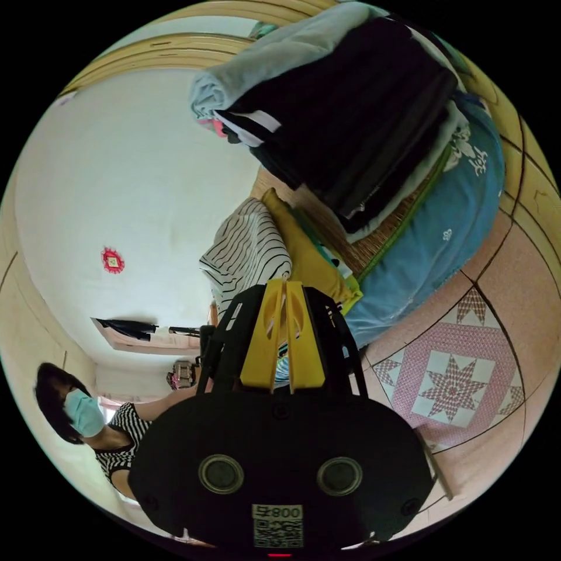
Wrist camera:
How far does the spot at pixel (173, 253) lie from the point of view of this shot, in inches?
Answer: 44.8 inches
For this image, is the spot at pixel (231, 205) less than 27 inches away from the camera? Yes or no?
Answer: no
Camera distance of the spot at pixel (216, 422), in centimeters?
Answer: 4.0 centimeters
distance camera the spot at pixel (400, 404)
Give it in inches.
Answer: 22.7 inches
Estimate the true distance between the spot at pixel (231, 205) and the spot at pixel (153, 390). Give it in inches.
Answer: 143.2 inches
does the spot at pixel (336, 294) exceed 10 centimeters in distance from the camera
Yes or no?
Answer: yes
